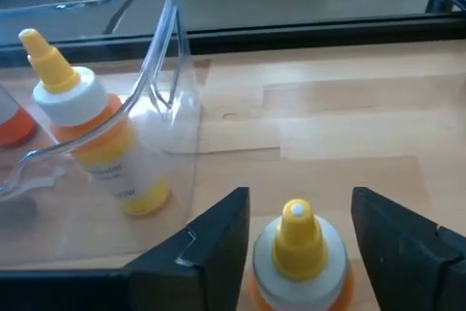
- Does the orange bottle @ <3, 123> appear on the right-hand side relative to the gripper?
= Nope.
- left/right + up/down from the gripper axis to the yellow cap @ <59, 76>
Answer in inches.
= left 4.1, up 1.6
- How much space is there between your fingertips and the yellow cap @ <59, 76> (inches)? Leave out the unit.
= 4.6
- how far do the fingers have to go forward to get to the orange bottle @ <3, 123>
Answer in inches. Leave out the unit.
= 5.2
